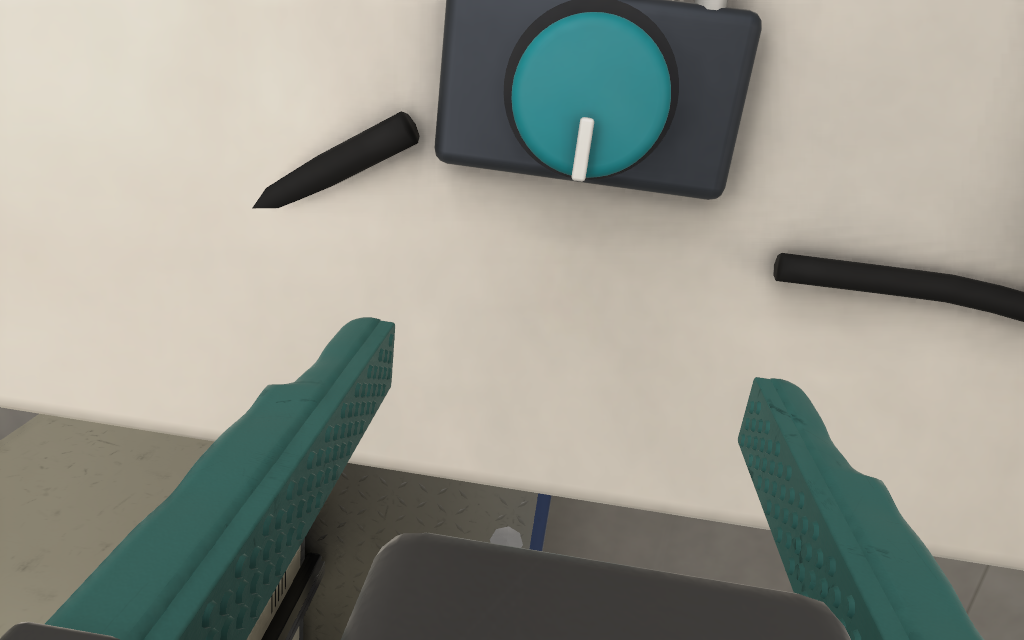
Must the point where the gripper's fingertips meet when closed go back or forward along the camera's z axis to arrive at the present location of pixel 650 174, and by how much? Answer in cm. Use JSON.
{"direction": "forward", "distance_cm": 7.5}

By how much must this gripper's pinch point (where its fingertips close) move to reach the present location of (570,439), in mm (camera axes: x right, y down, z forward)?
(11, 35, 131)

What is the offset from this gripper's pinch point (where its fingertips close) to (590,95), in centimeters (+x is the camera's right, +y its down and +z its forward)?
(1.0, -7.8, 4.0)

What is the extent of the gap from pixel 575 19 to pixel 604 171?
0.04 metres

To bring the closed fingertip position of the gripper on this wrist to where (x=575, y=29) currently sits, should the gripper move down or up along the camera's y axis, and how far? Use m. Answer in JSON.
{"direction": "up", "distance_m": 0.094}

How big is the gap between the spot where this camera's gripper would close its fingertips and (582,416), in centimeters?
13.0

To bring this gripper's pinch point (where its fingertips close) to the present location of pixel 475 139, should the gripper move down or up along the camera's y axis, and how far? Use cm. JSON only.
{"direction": "up", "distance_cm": 7.4}

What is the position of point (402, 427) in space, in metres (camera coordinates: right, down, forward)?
(-0.046, 0.045, 0.304)

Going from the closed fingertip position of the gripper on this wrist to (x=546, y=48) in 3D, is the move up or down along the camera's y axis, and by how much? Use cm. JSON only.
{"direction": "up", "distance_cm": 9.0}

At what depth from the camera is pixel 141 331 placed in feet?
0.98

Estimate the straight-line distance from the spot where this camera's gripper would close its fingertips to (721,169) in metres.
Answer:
0.11

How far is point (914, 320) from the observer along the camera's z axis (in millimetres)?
267

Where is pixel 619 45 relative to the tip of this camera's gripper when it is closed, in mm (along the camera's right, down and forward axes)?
(17, -90, 34)

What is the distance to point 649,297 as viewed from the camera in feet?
0.90

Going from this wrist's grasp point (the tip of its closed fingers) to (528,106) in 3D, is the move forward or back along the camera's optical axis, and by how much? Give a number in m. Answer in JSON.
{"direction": "forward", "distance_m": 0.043}

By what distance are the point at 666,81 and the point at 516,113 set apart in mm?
43

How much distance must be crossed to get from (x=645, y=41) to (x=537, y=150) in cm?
4.2

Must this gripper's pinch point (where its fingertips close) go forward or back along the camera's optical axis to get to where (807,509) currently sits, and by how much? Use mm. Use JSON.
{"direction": "back", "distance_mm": 46}

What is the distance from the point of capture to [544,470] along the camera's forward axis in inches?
11.99

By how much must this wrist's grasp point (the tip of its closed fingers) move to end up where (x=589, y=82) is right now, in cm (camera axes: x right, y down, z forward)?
(0.9, -8.1, 3.9)
